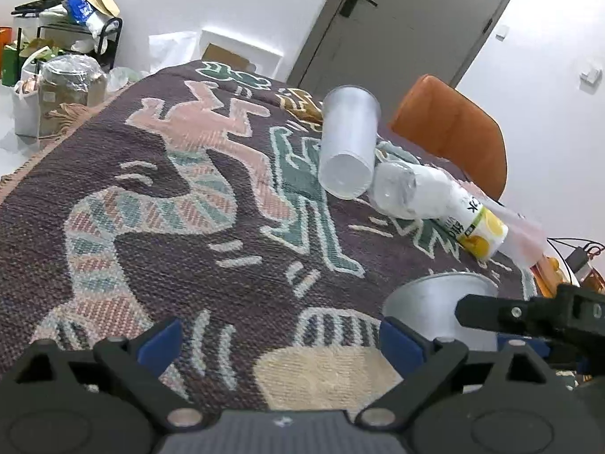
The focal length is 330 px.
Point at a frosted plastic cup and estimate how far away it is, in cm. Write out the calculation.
Position in the image: (351, 111)
Endpoints: (322, 139), (375, 145)
Size in pixels = √((375 − 322)² + (145 − 139)²) = 53 px
True size ≈ 5.7 cm
Distance from the camera = focal length × true size / size in pixels = 330 × 5.7 / 53 = 35.5 cm
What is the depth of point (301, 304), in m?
0.222
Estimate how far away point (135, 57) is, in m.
1.459
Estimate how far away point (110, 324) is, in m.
0.154
